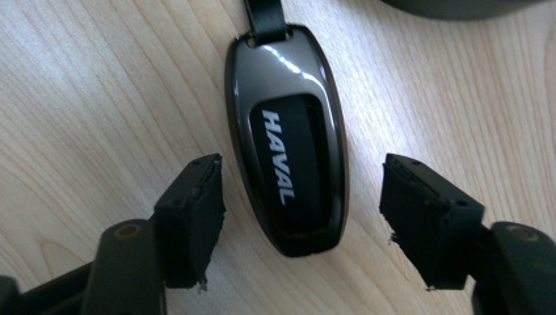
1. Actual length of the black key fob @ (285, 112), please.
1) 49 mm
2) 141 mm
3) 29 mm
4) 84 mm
4
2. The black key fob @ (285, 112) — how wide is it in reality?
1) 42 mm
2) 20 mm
1
